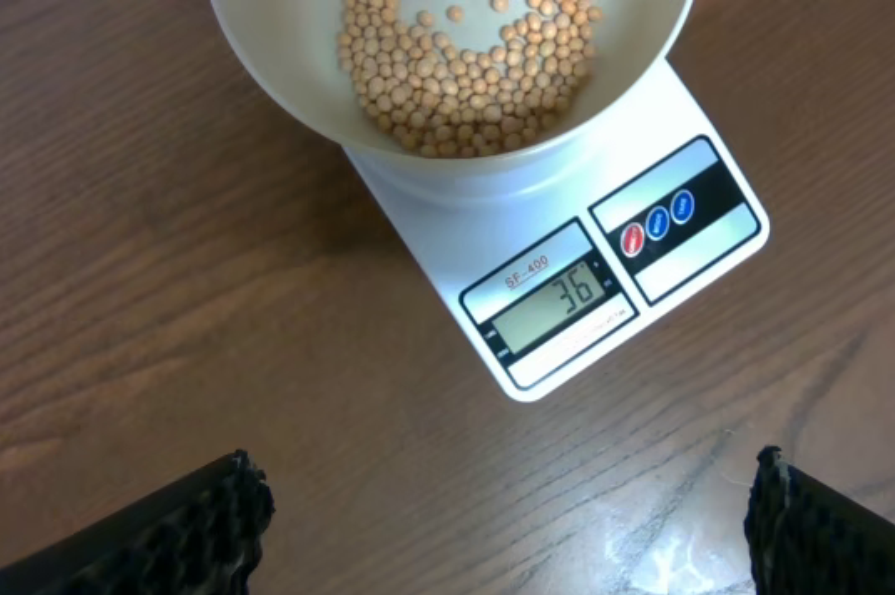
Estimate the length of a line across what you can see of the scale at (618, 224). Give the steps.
Actual size ≈ 15.0 cm
Edge pixels: (432, 281), (698, 107)
Size in pixels = √((698 - 432)² + (281 - 107)²) = 318 px
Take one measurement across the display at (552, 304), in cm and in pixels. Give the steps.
Actual size ≈ 5.1 cm
Edge pixels: (502, 338), (594, 277)
Size in pixels = √((594 - 502)² + (338 - 277)²) = 110 px
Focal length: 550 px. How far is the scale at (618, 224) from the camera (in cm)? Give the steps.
Depth = focal length · actual size / size in pixels = 550 · 15.0 / 318 = 25.9 cm
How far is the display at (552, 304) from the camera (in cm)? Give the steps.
Depth = focal length · actual size / size in pixels = 550 · 5.1 / 110 = 25.5 cm
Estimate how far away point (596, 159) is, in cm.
25.3
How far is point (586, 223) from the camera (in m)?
0.253
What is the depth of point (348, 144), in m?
0.170
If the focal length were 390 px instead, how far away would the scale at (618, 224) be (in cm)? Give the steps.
Depth = focal length · actual size / size in pixels = 390 · 15.0 / 318 = 18.4 cm
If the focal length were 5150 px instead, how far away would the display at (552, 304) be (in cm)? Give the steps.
Depth = focal length · actual size / size in pixels = 5150 · 5.1 / 110 = 238.8 cm
